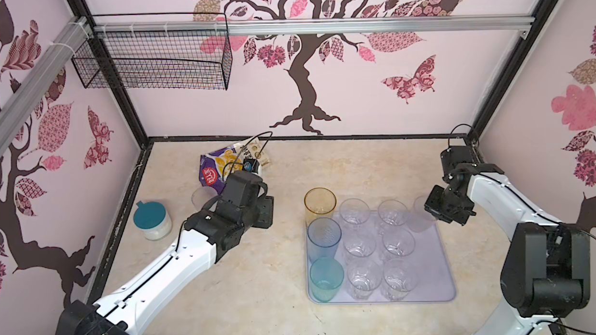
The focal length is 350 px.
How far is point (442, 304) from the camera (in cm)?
87.0
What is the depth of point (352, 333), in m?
0.828
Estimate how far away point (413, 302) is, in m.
0.890
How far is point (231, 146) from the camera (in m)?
1.192
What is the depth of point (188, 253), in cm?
52.6
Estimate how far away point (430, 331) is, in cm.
83.2
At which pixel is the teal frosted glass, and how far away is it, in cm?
(326, 275), 89.7 cm
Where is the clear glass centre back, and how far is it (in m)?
(400, 281), 0.893 m
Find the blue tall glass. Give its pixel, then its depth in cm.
(320, 243), 81.7 cm
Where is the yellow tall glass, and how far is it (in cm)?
(321, 203), 90.5 cm
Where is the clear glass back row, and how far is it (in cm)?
(395, 246), 95.6 cm
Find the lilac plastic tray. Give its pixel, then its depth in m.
(375, 256), 0.949 m
